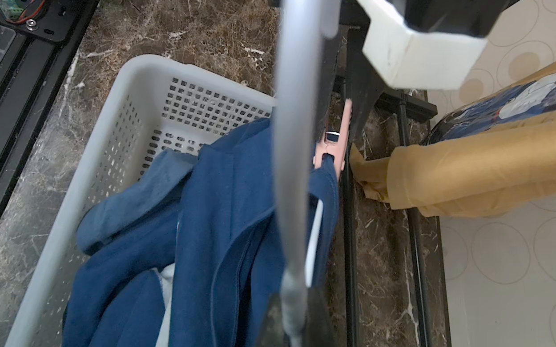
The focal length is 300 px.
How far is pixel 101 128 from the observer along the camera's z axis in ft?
0.99

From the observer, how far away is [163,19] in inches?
18.27

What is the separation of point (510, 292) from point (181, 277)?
1.944 feet

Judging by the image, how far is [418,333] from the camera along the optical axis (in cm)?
56.0

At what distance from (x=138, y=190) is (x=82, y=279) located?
8.1 cm

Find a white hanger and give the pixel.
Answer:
(304, 55)

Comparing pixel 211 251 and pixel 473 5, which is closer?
pixel 473 5

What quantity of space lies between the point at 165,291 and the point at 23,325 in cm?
10.0

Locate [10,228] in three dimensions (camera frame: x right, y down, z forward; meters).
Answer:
(-0.285, 0.052, 0.345)

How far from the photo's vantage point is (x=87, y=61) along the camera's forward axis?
406mm

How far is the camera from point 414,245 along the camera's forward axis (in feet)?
1.86

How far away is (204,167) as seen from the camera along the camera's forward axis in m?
0.32

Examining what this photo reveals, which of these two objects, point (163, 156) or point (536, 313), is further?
point (536, 313)

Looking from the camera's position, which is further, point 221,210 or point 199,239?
point 221,210

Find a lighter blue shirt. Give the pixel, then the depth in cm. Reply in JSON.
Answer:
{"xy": [128, 206], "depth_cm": 28.2}

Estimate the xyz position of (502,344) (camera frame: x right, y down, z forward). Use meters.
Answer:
(0.401, 0.281, 0.545)

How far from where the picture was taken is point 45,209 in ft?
1.18

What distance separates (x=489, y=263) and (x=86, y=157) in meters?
0.68

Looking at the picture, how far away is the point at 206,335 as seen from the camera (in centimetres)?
21.2
